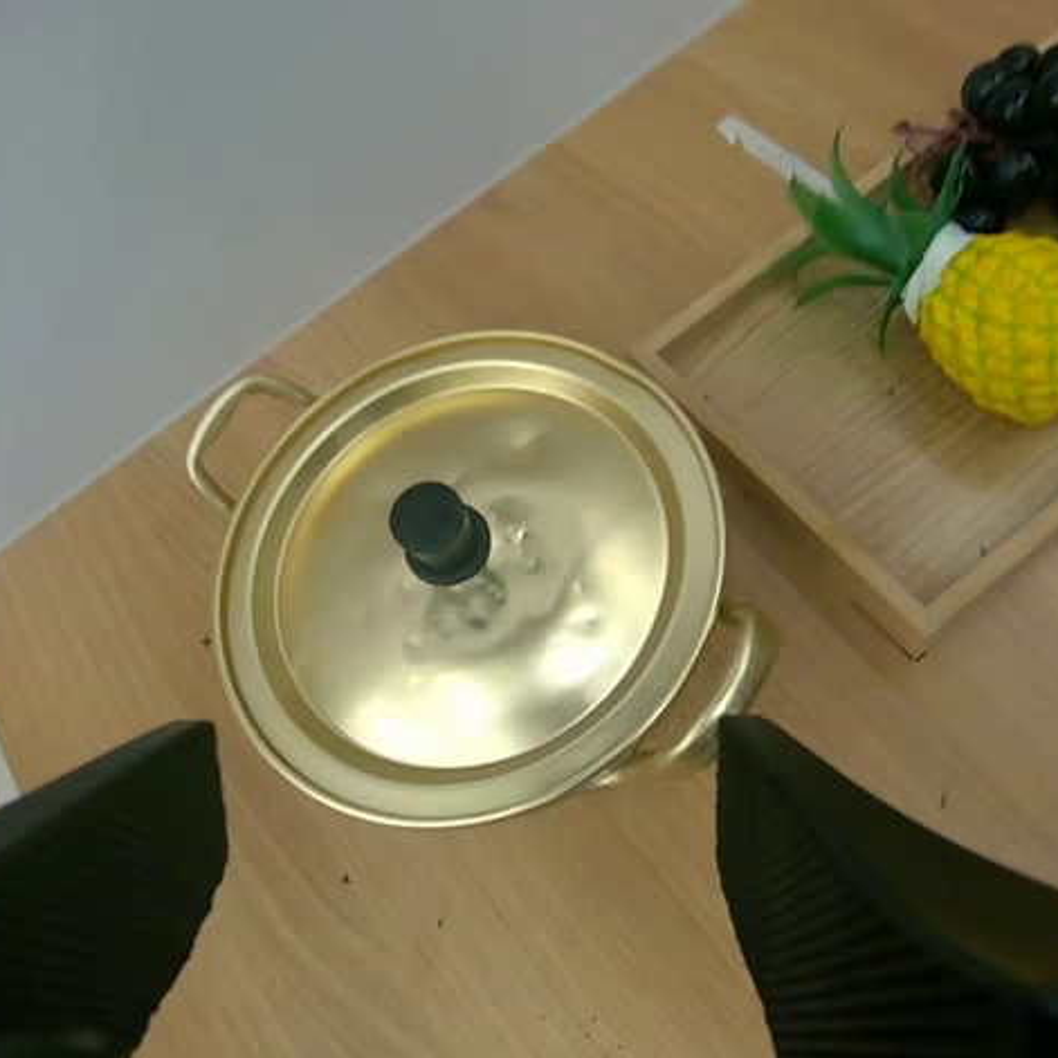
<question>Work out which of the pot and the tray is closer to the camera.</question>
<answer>pot</answer>
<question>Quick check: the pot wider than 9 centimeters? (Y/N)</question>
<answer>Y</answer>
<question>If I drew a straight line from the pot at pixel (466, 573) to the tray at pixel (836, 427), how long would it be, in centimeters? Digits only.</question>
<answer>16.4</answer>
